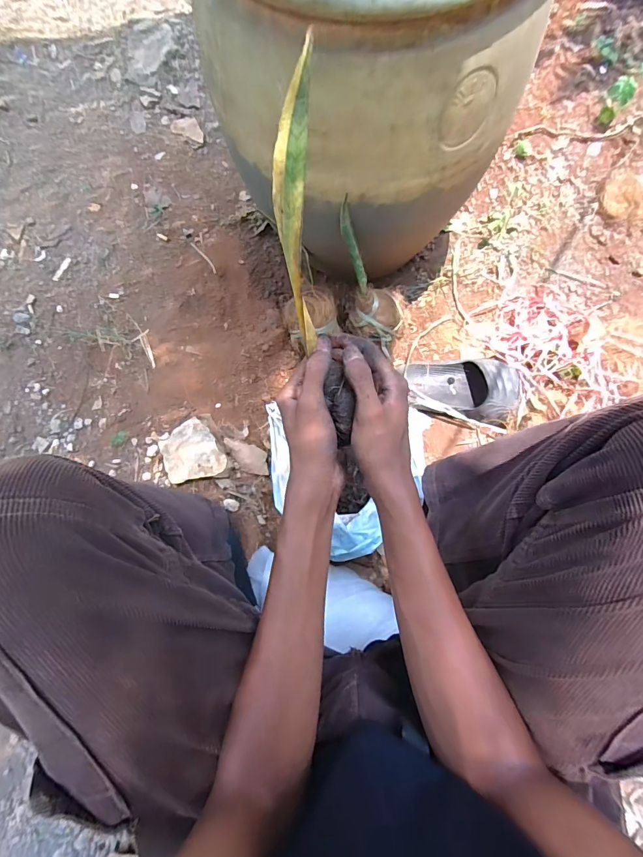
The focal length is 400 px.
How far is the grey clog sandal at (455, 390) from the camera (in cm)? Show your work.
Edge pixels: (408, 387), (521, 387)
Actual size: about 20.5 cm
Size in pixels = 521 - 408 = 113 px
Depth = focal length * actual size / size in pixels = 400 * 20.5 / 113 = 72.6 cm
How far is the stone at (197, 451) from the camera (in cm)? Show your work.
Edge pixels: (190, 418), (210, 478)
Actual size: about 11.6 cm
Size in pixels = sqrt((210 - 190)^2 + (478 - 418)^2) = 63 px
Depth = focal length * actual size / size in pixels = 400 * 11.6 / 63 = 73.7 cm
